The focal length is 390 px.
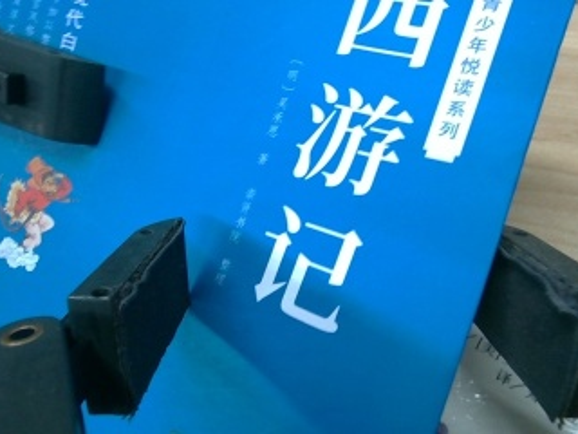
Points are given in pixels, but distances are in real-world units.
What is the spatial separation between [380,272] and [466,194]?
0.87 inches

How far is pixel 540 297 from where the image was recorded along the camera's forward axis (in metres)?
0.067

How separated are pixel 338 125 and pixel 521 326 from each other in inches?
2.25

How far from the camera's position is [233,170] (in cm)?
10.4

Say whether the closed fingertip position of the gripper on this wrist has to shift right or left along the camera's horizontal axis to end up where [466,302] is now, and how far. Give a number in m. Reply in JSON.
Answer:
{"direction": "right", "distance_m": 0.023}

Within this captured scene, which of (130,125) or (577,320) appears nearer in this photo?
(577,320)

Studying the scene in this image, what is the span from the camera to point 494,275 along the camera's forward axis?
8.0cm

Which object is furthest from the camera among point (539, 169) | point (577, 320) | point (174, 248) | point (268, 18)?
point (539, 169)

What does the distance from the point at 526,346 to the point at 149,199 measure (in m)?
0.097

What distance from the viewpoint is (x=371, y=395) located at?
76mm

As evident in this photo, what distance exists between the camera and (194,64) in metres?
0.110

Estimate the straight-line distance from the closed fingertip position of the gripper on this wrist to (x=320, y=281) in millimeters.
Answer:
21

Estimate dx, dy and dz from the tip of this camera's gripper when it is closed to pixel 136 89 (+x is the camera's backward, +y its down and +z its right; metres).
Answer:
(-0.004, -0.044, -0.055)

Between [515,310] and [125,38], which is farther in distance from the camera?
[125,38]

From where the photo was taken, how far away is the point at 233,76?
0.106m

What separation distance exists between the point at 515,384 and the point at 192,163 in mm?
107

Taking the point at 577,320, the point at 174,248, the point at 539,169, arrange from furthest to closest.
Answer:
the point at 539,169 > the point at 174,248 > the point at 577,320

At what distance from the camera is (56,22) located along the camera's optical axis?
129 millimetres

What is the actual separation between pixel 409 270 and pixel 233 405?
1.87 inches

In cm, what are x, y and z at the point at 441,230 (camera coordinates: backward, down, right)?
(-7.4, 0.3, 2.9)

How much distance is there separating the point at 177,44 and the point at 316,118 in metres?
0.049

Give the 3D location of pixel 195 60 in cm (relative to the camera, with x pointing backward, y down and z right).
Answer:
(-11.0, -4.4, -2.6)

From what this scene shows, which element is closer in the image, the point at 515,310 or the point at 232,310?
the point at 515,310

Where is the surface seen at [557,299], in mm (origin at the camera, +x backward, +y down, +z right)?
(-64, 14, 45)

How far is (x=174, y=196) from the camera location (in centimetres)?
10.9

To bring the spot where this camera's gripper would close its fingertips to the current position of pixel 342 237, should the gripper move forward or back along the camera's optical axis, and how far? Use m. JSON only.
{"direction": "back", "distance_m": 0.021}

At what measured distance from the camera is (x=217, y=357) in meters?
0.088
